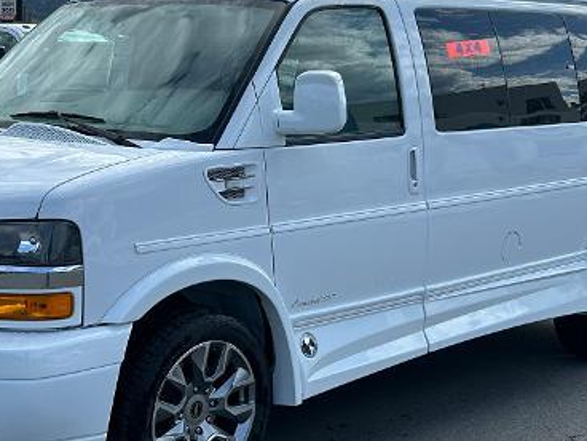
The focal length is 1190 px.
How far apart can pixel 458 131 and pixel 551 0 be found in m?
1.42

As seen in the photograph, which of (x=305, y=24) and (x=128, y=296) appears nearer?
(x=128, y=296)

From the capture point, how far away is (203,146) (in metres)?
4.50

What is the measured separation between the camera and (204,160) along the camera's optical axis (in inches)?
174

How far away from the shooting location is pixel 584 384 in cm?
666

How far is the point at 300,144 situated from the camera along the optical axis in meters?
4.80

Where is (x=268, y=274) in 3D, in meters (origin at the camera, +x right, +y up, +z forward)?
(-0.10, -0.21, 4.68)

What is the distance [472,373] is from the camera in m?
6.80

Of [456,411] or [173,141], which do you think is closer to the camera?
[173,141]

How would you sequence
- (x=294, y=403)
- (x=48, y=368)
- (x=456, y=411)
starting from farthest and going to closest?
(x=456, y=411), (x=294, y=403), (x=48, y=368)

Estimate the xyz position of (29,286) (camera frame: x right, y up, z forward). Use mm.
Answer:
(-876, -220, 3915)

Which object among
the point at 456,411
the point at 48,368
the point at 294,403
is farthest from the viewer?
the point at 456,411

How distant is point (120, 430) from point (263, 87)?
1.46 metres

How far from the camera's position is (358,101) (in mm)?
5162

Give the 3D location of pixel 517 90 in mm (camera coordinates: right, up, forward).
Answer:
(1148, 668, 6163)

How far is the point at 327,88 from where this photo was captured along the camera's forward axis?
4.54 m

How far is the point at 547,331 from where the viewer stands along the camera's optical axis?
26.1 ft

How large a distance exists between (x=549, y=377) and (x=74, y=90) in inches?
128

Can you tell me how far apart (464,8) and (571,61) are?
1.04 metres

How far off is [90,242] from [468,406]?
2.78m

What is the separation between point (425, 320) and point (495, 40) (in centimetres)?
151

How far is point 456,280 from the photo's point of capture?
5.75 metres

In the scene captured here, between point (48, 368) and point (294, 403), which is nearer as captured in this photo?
point (48, 368)
